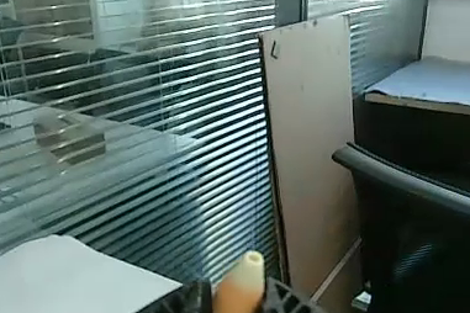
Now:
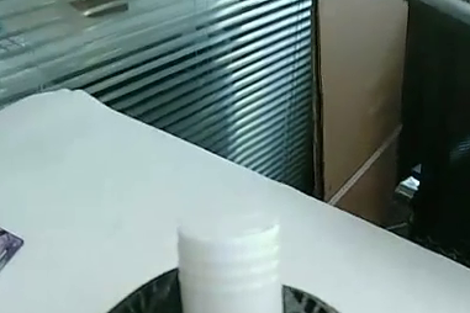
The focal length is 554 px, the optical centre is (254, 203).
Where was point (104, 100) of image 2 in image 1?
[86, 241]
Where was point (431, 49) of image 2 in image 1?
[361, 193]
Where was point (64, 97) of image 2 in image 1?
[52, 244]
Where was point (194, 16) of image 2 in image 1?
[166, 160]
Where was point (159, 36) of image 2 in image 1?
[136, 179]
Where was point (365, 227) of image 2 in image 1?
out of view
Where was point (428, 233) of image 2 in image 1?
out of view
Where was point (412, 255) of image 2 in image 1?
out of view
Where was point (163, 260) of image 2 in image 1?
out of view
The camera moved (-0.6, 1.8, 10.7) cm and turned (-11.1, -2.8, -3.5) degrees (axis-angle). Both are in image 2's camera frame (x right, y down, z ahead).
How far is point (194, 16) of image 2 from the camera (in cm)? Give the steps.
Match in image 1: (166, 160)
Lens distortion: small
Without the rotation = (166, 160) rotated by (11.1, 2.8, 3.5) degrees = (197, 45)
Disparity in y = 45 - 16 = 29 px
Pixels from centre = 45 - 203 = -158 px
Depth = (focal length * move down - pixels from centre * move ahead) / disparity = (554 * 1.8 - (-158) * 10.7) / 29 = (997.2 - (-1690.6)) / 29 = 2687.8 / 29 = 92.7 cm
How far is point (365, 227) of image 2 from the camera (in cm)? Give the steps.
Match in image 1: out of view, so can't triangulate
Depth ≈ 53.3 cm
